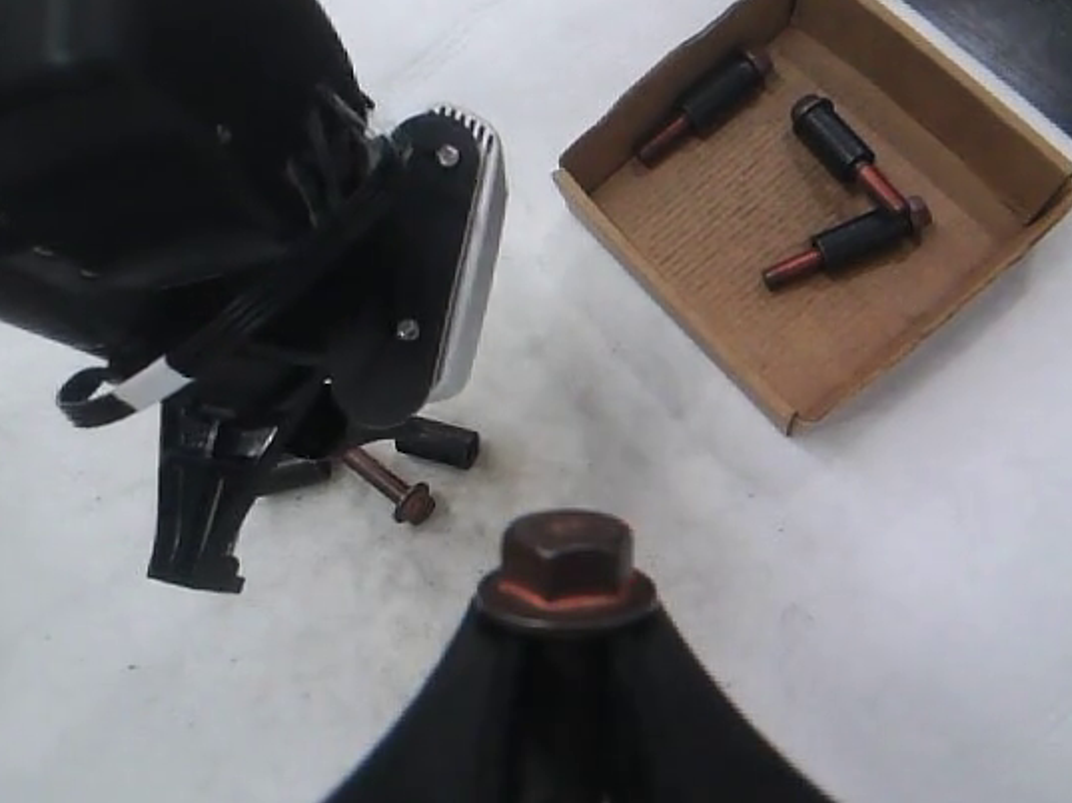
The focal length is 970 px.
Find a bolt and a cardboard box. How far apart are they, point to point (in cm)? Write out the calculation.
Bolt: at (412, 500), depth ≈ 42.3 cm
Cardboard box: at (695, 224), depth ≈ 45.3 cm
Gap across the image ≈ 17.8 cm
Depth gap = 45.3 - 42.3 = 3.0 cm
Distance = sqrt(gap across the image^2 + depth gap^2) = sqrt(17.8^2 + 3.0^2) = 18.1 cm
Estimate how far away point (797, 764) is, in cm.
39.2
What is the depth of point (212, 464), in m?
0.277
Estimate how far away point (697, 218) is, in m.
0.454
